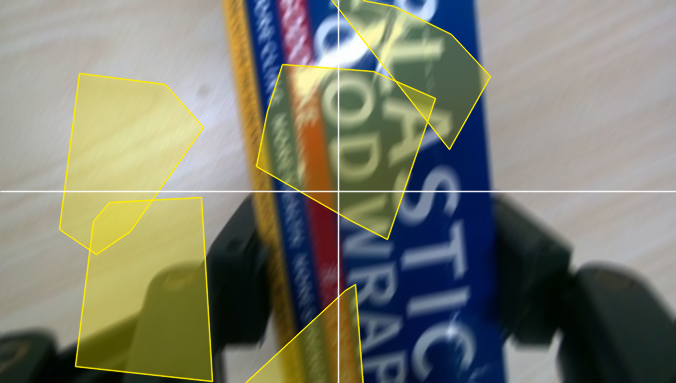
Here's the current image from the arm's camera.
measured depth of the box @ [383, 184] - 6.1 centimeters
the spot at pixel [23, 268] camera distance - 11.4 centimeters
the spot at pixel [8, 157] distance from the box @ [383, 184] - 12.4 centimeters
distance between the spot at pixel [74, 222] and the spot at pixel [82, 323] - 3.5 centimeters
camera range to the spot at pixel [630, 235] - 14.6 centimeters
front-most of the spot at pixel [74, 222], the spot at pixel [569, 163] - the spot at pixel [74, 222]
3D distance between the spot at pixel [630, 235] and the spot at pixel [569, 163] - 4.4 centimeters
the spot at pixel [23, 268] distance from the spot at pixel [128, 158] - 5.0 centimeters
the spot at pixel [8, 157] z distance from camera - 11.0 centimeters
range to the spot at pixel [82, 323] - 11.8 centimeters
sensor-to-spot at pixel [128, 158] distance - 11.5 centimeters
